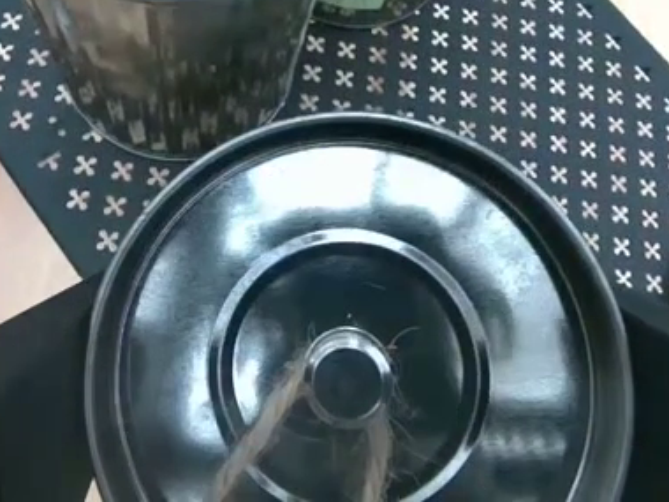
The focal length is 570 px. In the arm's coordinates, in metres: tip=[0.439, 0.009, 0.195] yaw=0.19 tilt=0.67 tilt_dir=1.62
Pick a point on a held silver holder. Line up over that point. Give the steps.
Held silver holder: pixel (358, 344)
Going straight down, the gripper lands at: (337, 286)
Error right in the image ~ -0.001 m
Error up in the image ~ -0.012 m
Image right, in the arm's axes = (cos(yaw), sin(yaw)) = (cos(0.19), sin(0.19)) = (0.982, 0.189)
Image up, in the arm's axes = (-sin(yaw), cos(yaw)) = (-0.189, 0.982)
Move = error right * image right + error up * image up = -0.001 * (0.982, 0.189) + (-0.012) * (-0.189, 0.982) = (0.001, -0.012) m
New position = tip + move = (0.439, 0.009) + (0.001, -0.012) = (0.440, -0.003) m
Length of the move = sqrt(0.001**2 + (-0.012)**2) = 0.012 m
Lined up before the move (within 0.02 m)? 0.012 < 0.02, so yes
